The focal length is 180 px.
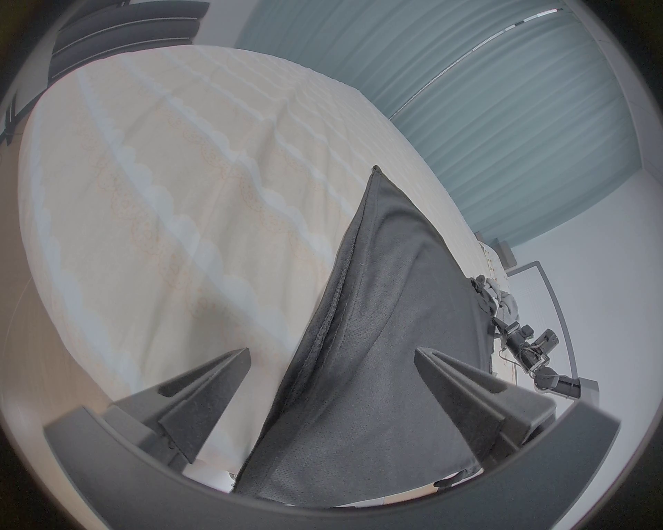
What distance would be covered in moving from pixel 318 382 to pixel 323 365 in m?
0.01

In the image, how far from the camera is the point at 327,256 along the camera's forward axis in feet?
0.51

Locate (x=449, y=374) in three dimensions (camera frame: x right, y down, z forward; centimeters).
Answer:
(5.1, 4.7, 6.0)

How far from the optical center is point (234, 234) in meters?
0.11

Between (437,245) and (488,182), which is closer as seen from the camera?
(437,245)

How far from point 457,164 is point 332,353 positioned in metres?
1.70

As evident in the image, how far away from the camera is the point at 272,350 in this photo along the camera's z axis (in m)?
0.10

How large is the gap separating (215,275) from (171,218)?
0.05 m

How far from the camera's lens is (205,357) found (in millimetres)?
75

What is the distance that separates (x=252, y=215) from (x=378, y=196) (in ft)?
0.65

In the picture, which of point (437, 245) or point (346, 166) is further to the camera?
point (437, 245)

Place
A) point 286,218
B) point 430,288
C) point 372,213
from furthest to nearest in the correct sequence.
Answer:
point 430,288 → point 372,213 → point 286,218

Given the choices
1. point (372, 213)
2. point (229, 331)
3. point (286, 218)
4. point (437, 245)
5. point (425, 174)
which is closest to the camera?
point (229, 331)

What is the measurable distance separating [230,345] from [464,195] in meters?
1.84

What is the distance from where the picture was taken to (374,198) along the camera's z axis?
0.25 m

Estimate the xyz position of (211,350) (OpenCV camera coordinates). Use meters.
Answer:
(-0.063, 0.045, 0.078)

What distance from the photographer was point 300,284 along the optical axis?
0.13 metres

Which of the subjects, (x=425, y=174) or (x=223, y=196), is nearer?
(x=223, y=196)

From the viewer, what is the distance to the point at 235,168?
0.406ft

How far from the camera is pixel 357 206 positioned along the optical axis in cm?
21.7

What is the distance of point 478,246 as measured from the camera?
1049 millimetres

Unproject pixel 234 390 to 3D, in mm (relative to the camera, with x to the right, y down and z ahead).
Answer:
(-47, 61, 70)

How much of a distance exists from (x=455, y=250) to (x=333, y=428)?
1.782ft
